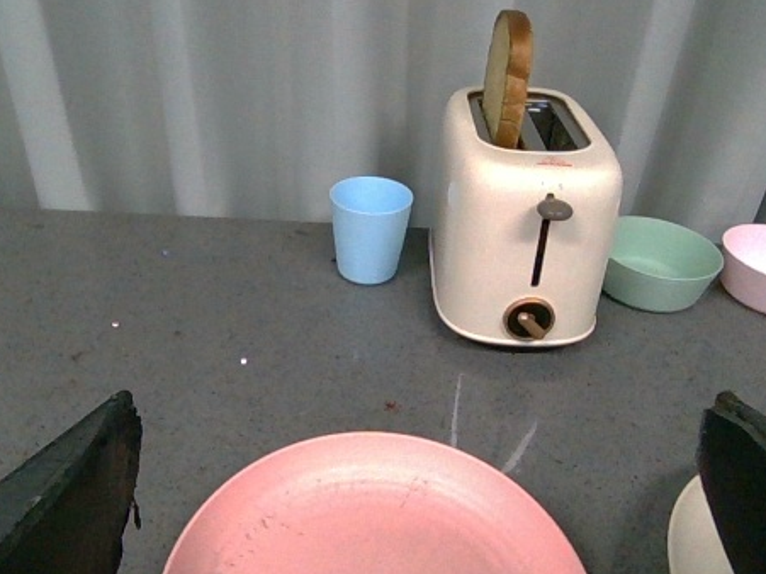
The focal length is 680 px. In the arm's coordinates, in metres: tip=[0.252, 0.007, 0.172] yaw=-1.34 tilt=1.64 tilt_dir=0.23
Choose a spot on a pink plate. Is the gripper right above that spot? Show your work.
Pink plate: at (377, 564)
Going straight down, the gripper lands: below the image
Gap right in the image ≈ 0.012 m
Gap up in the image ≈ 0.198 m
Image right, in the arm's axes = (cos(yaw), sin(yaw)) = (cos(-1.34), sin(-1.34)) = (0.229, -0.973)
Image up, in the arm's axes = (-sin(yaw), cos(yaw)) = (0.973, 0.229)
Move = gap right · image right + gap up · image up = 0.012 · (0.229, -0.973) + 0.198 · (0.973, 0.229) = (0.195, 0.034) m
Target = tip + move = (0.252, 0.007) + (0.195, 0.034) = (0.447, 0.041) m
Length of the move = √(0.195² + 0.034²) = 0.198 m
Lined up (within 0.02 m)? 0.198 ≥ 0.02, so no
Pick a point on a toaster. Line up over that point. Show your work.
Toaster: at (522, 228)
Going straight down, the gripper lands: below the image
Gap right in the image ≈ 0.119 m
Gap up in the image ≈ 0.384 m
Image right, in the arm's axes = (cos(yaw), sin(yaw)) = (cos(-1.34), sin(-1.34)) = (0.229, -0.973)
Image up, in the arm's axes = (-sin(yaw), cos(yaw)) = (0.973, 0.229)
Move = gap right · image right + gap up · image up = 0.119 · (0.229, -0.973) + 0.384 · (0.973, 0.229) = (0.401, -0.028) m
Target = tip + move = (0.252, 0.007) + (0.401, -0.028) = (0.653, -0.021) m
Length of the move = √(0.401² + (-0.028)²) = 0.402 m
Lined up to begin with (within 0.02 m)? 0.402 ≥ 0.02, so no
